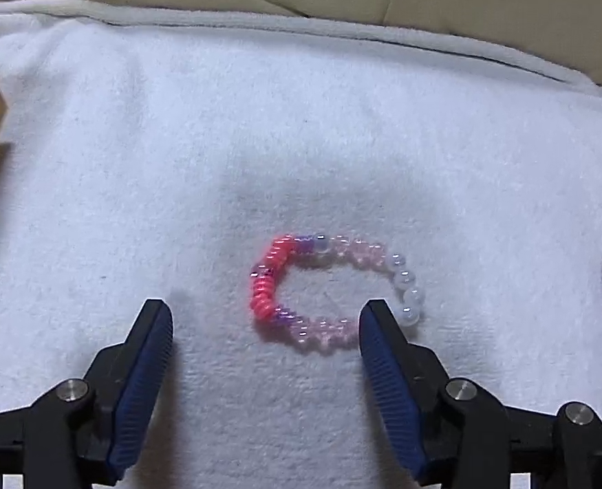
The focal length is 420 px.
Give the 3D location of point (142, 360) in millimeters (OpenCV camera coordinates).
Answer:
(-37, 29, 94)

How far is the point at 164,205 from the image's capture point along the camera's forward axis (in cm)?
15.6

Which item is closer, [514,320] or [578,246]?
[514,320]

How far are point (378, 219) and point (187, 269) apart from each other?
3.04 inches

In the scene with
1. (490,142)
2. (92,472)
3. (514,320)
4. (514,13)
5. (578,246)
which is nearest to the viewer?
(92,472)

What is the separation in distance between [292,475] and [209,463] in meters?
0.03

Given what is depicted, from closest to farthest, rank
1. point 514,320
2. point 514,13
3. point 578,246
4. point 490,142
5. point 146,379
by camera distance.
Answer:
point 146,379, point 514,320, point 578,246, point 490,142, point 514,13

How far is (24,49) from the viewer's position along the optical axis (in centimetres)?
19.9

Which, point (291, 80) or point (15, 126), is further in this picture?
point (291, 80)

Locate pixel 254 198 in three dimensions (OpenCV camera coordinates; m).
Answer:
(-0.018, -0.018, 0.164)

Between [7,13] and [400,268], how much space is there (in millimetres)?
299

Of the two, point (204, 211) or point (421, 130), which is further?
point (421, 130)

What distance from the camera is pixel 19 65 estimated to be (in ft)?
0.63

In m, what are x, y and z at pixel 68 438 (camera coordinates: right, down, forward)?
(-0.041, 0.036, 0.062)

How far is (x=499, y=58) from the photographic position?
0.27m

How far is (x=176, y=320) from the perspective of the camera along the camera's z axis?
133 mm

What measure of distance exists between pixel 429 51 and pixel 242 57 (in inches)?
5.16

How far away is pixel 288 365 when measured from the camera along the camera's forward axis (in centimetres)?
13.1

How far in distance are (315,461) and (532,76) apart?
0.993ft

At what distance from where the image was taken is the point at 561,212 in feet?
0.64

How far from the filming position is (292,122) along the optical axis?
0.632ft

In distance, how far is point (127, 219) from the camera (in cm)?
15.0

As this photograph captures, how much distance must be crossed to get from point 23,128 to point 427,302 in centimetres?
19.6
